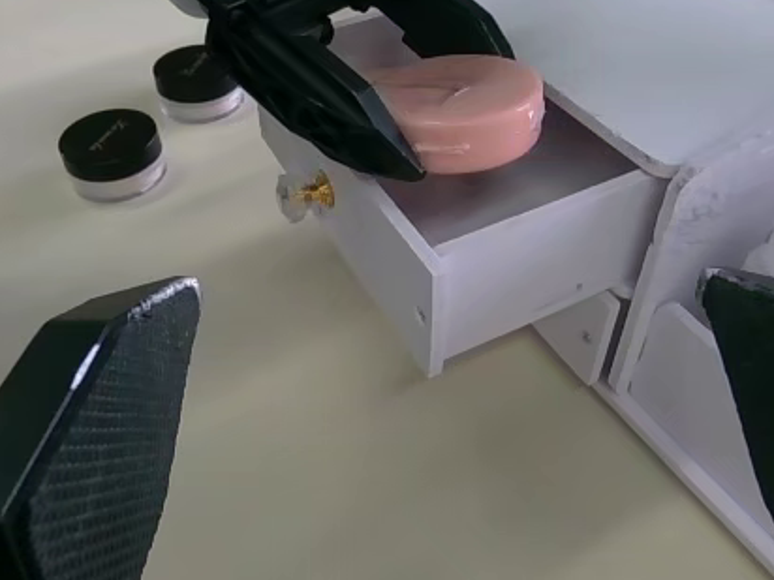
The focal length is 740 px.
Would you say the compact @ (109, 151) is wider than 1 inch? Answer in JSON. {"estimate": true}
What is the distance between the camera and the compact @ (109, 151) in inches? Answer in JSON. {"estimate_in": 15.4}
